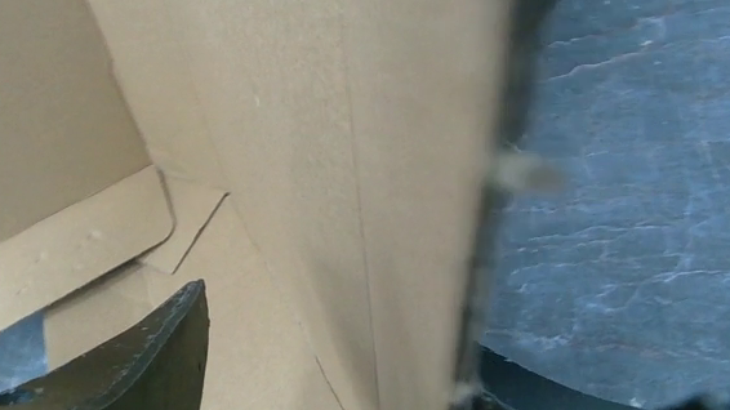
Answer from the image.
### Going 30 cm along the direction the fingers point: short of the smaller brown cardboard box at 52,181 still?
No.

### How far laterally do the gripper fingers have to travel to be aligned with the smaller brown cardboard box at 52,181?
For the fingers to line up with the smaller brown cardboard box at 52,181, the hand should shift 12.8 cm left.

